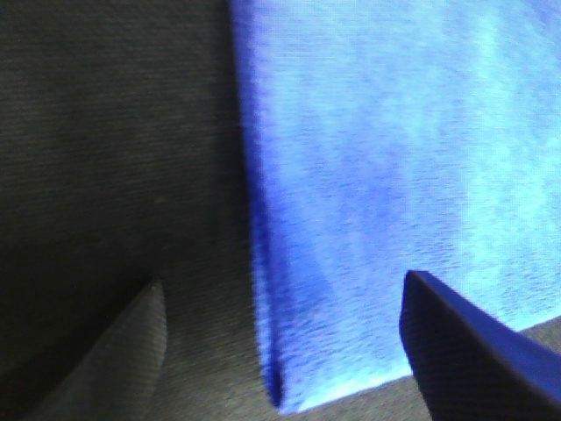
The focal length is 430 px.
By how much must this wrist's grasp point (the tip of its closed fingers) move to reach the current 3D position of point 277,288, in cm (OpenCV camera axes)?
(0.0, -0.2, 1.0)

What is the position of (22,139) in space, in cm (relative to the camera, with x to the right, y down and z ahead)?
(-5.9, -1.2, 10.0)

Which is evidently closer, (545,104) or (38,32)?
(38,32)

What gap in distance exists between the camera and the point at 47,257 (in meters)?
0.11

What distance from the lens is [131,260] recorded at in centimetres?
11.5

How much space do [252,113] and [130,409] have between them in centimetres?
7.7

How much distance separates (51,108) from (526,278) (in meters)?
0.18

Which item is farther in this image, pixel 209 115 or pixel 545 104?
pixel 545 104

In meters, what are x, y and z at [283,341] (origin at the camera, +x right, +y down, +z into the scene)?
(0.001, 0.046, 0.134)

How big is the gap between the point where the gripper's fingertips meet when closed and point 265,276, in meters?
0.01

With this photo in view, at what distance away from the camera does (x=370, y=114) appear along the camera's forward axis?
5.22 inches

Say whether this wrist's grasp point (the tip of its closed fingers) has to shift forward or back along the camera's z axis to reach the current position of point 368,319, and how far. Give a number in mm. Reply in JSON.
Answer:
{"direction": "forward", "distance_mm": 25}

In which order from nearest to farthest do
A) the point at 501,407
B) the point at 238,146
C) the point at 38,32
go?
the point at 501,407 < the point at 38,32 < the point at 238,146

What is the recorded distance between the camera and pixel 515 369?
2.82 inches

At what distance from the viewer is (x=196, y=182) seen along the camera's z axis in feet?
0.39

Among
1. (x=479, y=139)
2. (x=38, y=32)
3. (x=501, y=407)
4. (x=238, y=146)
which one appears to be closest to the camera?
(x=501, y=407)

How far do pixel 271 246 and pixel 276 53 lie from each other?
55mm

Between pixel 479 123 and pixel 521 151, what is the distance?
24 mm

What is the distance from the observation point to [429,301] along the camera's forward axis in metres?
0.10

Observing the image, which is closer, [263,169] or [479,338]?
[479,338]

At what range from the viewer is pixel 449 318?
9.2 centimetres

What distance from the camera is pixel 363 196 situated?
0.450ft

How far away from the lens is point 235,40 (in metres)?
0.11

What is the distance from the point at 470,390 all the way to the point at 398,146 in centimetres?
7.6

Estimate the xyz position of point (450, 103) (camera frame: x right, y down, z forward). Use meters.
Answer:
(0.057, -0.029, 0.143)

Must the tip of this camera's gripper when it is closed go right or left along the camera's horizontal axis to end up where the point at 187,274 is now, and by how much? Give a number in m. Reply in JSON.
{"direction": "left", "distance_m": 0.026}
